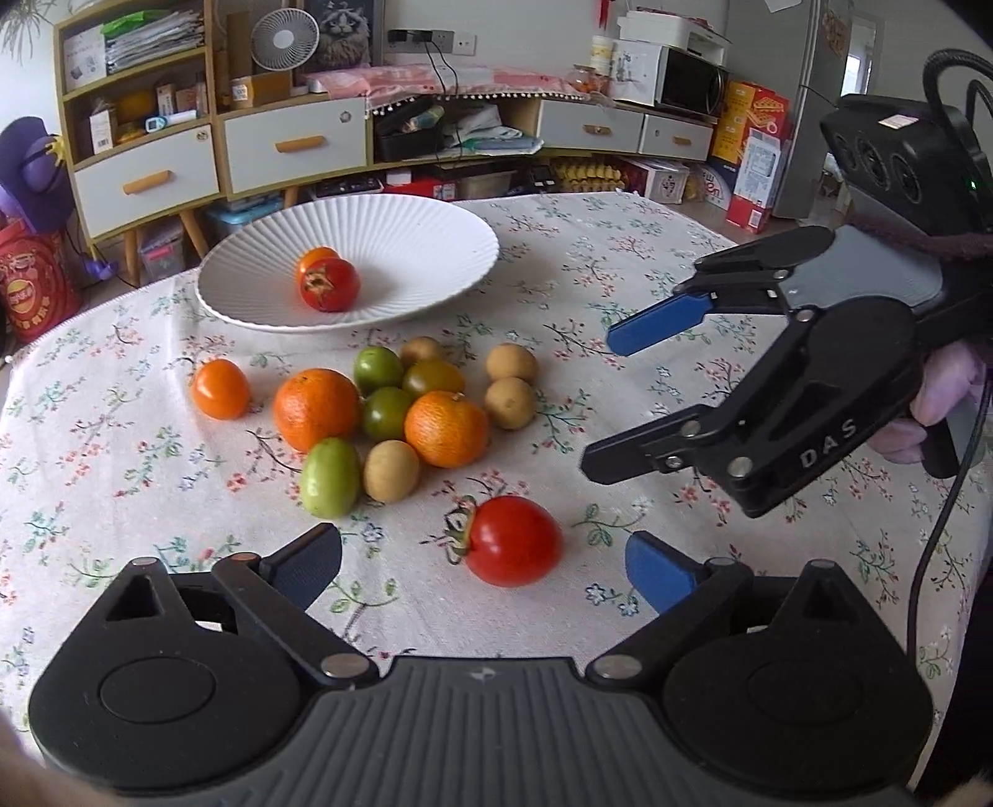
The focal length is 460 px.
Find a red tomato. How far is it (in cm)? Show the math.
Position in the image: (515, 542)
Edge pixels: (509, 587), (522, 498)
Apparent size = √((522 − 509)² + (587 − 498)²) = 90 px
True size ≈ 3.2 cm
Distance = focal length × true size ÷ apparent size = 460 × 3.2 ÷ 90 = 16.4 cm
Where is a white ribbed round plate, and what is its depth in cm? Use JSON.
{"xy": [415, 250], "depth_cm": 32.9}
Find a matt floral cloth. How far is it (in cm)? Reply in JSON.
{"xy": [112, 469], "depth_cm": 19.1}
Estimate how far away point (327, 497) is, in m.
0.18
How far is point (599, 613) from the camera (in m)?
0.16
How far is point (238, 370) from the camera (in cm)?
22.3
